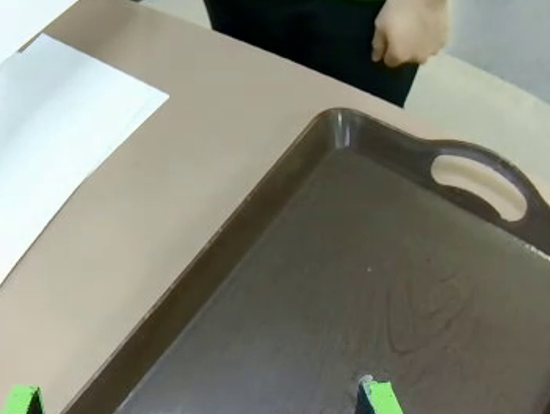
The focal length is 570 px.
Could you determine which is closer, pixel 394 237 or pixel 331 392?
pixel 331 392

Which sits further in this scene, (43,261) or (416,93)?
(416,93)

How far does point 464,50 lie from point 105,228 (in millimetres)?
1705

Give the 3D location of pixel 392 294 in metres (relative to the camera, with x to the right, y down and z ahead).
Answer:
(0.086, 0.062, 0.404)

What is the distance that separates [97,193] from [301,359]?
9.10 inches

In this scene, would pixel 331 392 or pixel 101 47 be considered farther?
pixel 101 47

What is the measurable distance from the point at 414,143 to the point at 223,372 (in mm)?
235

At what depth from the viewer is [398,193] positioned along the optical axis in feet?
1.477

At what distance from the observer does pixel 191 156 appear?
0.492 metres

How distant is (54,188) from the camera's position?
0.485 meters

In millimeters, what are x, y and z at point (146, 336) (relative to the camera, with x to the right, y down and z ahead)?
(-88, 90, 379)

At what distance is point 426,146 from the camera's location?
0.450 meters

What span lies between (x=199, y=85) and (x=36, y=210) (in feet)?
0.647

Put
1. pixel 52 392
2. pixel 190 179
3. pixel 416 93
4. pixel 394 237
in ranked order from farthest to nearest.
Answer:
pixel 416 93 → pixel 190 179 → pixel 394 237 → pixel 52 392

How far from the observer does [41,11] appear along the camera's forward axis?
463mm

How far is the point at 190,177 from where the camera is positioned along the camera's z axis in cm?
48.0

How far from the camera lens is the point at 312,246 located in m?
0.429

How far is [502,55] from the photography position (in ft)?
6.039

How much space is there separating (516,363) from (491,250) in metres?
0.090

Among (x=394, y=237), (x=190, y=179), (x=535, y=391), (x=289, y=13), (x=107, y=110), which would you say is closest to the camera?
(x=535, y=391)

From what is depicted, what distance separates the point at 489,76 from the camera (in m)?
1.789

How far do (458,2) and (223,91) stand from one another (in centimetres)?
177.9

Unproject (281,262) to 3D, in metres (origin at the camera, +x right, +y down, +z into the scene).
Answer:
(0.005, 0.042, 0.425)
